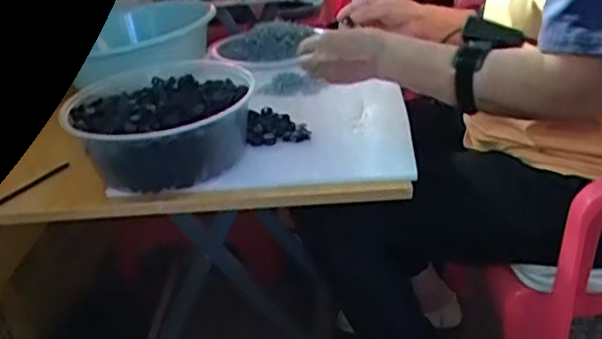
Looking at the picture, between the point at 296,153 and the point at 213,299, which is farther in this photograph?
the point at 213,299

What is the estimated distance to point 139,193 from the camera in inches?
29.09

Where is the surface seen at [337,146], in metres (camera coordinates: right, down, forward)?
(0.048, -0.030, 0.823)

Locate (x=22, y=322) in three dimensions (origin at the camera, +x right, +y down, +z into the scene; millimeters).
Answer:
(-469, 258, 1061)

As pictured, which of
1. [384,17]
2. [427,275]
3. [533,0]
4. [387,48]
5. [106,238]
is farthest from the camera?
[106,238]

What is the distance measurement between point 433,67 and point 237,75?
0.250 metres

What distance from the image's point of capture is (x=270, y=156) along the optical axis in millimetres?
810

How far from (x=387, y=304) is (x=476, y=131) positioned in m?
0.308

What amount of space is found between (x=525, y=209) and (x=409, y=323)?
32.1 centimetres

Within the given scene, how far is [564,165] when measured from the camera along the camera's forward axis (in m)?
0.734

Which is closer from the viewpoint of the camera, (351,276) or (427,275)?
(351,276)

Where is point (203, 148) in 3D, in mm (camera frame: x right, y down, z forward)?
(-113, -24, 732)

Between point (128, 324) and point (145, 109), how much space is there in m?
0.828

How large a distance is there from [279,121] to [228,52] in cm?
32.9

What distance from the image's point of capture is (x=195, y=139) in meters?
0.717

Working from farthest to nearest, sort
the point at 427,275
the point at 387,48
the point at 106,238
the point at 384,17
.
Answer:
the point at 106,238, the point at 427,275, the point at 384,17, the point at 387,48

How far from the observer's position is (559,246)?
0.750 meters

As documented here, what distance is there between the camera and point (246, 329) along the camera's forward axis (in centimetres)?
115.0

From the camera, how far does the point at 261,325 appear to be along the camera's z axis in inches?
44.90

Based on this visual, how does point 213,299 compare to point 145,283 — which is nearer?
point 213,299

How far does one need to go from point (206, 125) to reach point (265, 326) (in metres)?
0.540

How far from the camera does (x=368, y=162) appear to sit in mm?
792

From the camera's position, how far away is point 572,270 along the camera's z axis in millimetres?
759
